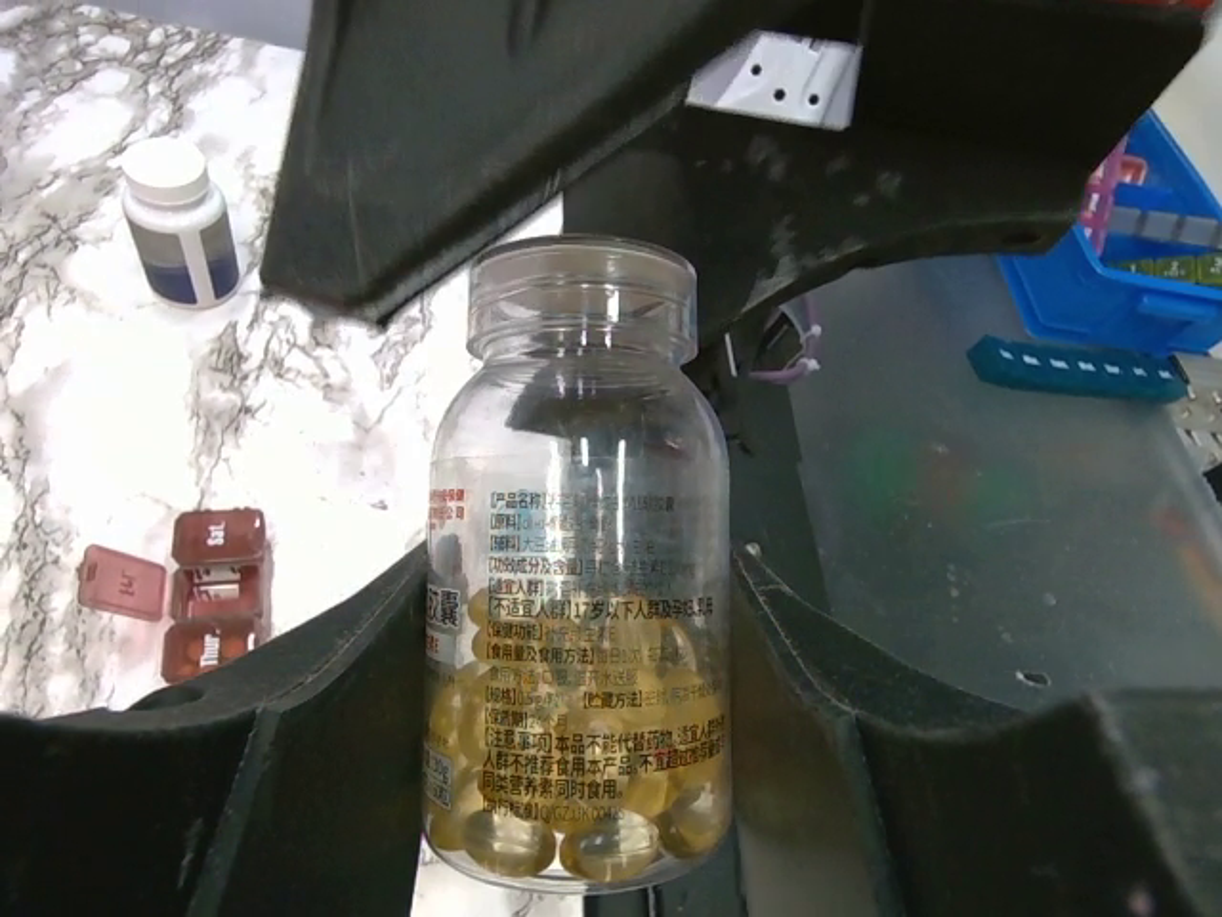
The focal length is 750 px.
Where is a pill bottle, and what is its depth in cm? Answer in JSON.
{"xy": [579, 616], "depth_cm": 10.3}
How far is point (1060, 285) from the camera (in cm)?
62.8
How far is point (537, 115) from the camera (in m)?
0.068
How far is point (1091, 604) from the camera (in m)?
0.512
